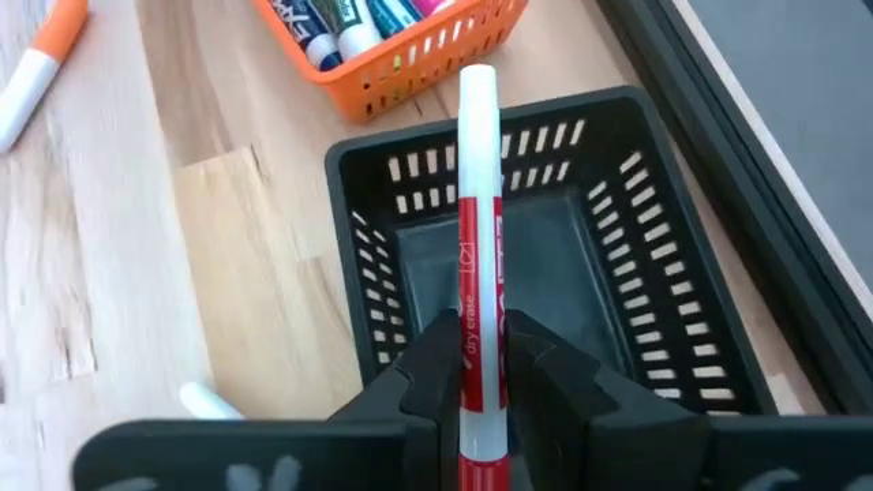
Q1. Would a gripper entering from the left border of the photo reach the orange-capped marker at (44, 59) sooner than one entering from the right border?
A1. Yes

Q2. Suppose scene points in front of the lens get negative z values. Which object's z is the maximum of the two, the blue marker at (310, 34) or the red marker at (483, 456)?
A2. The red marker

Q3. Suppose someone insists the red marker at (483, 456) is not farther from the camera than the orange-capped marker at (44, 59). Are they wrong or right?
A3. Right

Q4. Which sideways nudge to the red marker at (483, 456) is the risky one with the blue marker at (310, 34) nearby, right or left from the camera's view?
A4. Left

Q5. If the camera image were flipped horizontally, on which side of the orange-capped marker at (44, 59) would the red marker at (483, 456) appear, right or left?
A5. Left

